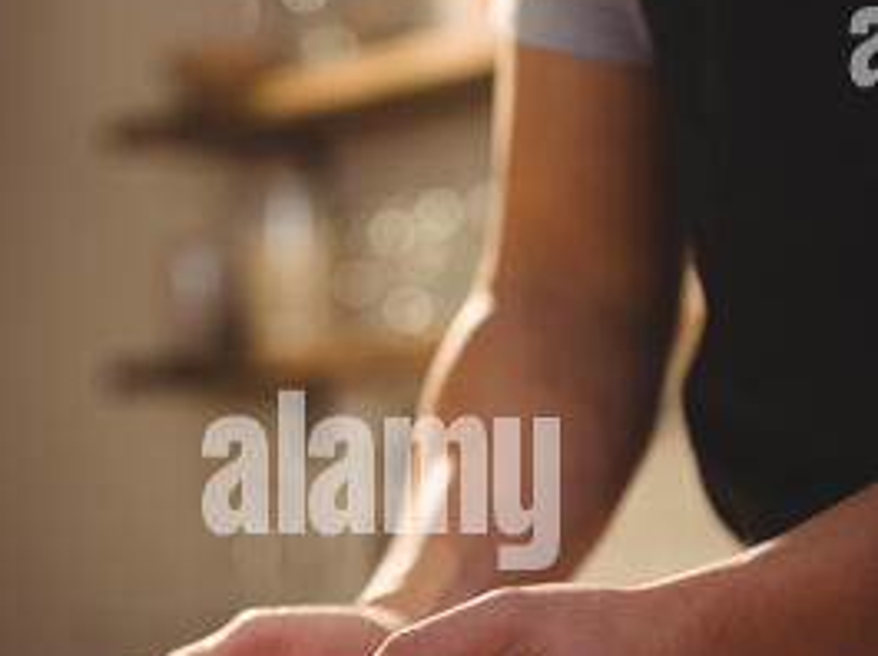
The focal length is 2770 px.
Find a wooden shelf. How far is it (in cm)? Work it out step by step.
Location: (309, 91)
Edge pixels: (117, 127), (492, 61)
Span in the image = √((492 − 117)² + (127 − 61)²) = 381 px
True span ≈ 41.8 cm
Distance = focal length × true span ÷ span in the image = 2770 × 41.8 ÷ 381 = 303.9 cm
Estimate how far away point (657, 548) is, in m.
2.149
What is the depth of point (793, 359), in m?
1.407
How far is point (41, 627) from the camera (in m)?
3.571
